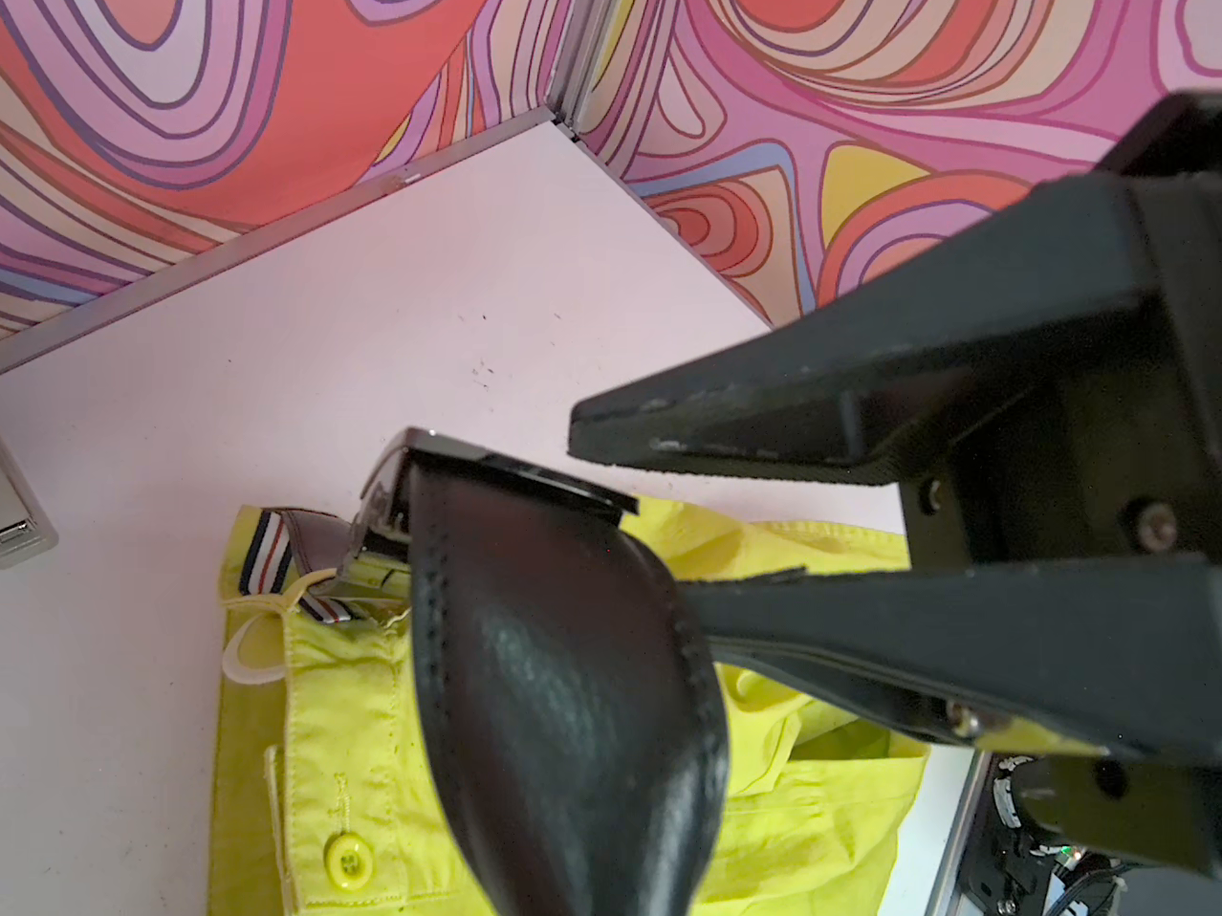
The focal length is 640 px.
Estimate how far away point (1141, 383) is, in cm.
8.6
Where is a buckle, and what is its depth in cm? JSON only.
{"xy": [462, 459], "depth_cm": 10.1}
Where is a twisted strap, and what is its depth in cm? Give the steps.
Pixel: (557, 735)
Endpoints: (435, 788), (728, 749)
Apparent size = √((728 − 435)² + (788 − 749)²) = 296 px
Real size ≈ 3.5 cm
Depth = focal length × real size ÷ apparent size = 640 × 3.5 ÷ 296 = 7.6 cm
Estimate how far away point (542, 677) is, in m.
0.078
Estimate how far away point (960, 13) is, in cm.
52.4
